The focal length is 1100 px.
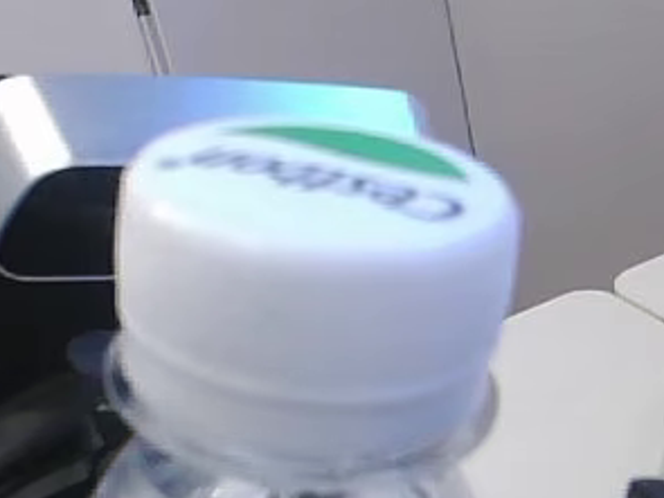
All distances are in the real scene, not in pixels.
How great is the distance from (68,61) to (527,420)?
705mm

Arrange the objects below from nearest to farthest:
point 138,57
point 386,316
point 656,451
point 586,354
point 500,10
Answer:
point 386,316 < point 656,451 < point 586,354 < point 138,57 < point 500,10

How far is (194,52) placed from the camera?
4.219 ft

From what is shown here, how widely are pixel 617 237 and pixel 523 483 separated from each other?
0.97 metres

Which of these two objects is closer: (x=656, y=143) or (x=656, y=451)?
(x=656, y=451)

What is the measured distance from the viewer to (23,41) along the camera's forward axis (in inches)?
48.22

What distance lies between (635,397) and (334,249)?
76.5 centimetres

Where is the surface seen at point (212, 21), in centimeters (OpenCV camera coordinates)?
(-13.9, -26.4, 128.7)

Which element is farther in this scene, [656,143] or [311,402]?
[656,143]

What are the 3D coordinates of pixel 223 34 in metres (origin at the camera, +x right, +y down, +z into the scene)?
(-0.127, -0.251, 1.300)

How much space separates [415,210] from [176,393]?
23mm

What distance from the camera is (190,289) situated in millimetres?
79

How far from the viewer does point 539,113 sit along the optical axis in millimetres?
1540

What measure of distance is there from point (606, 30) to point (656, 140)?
0.19 meters

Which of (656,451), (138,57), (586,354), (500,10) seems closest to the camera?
(656,451)

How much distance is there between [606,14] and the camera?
4.949 feet

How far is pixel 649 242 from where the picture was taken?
166.2 centimetres

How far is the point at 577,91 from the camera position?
154.1 cm

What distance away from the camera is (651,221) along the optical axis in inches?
64.94

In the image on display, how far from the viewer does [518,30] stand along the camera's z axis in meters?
1.49

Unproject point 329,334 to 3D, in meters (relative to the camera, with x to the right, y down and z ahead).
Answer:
(0.000, 0.006, 0.077)

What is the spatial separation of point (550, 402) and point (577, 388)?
0.080 ft

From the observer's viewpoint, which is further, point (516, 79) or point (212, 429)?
point (516, 79)
